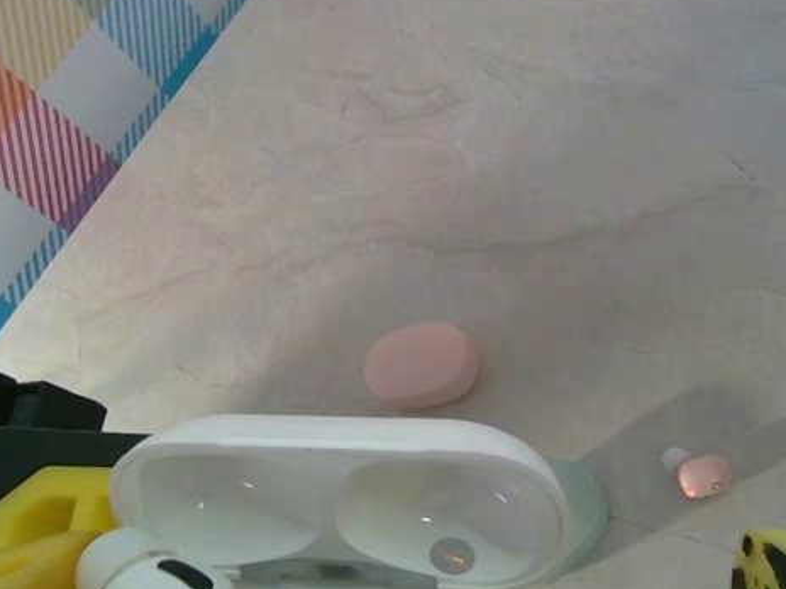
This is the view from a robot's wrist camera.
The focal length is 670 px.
Question: To make the lid's bounding box enclose the loose pink earbud at (702, 476) as well, do you extend it on the left or right side? Return JSON.
Answer: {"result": "right"}

Question: In this photo, which edge of the lid faces toward the loose pink earbud at (702, 476): left or right? Return JSON.
Answer: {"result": "right"}

Question: Suppose you list the objects from nearest to farthest relative to the camera. Is the loose pink earbud at (702, 476) listed earlier than the lid? Return JSON.
Answer: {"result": "no"}

Question: If someone said the lid is nearer the camera than the loose pink earbud at (702, 476), would they be right or wrong? Return JSON.
Answer: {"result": "right"}

